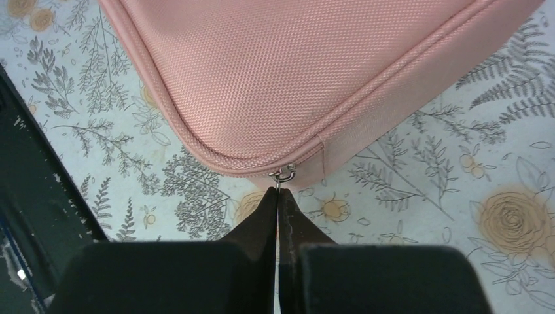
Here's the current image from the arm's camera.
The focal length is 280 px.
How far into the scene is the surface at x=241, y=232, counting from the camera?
approximately 8.8 cm
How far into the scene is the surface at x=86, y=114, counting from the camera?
approximately 26.0 cm
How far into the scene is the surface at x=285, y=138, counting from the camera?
approximately 12.3 cm
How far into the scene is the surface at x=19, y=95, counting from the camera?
approximately 27.9 cm
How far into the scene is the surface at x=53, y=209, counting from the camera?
approximately 24.3 cm
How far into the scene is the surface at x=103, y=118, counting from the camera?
approximately 25.6 cm
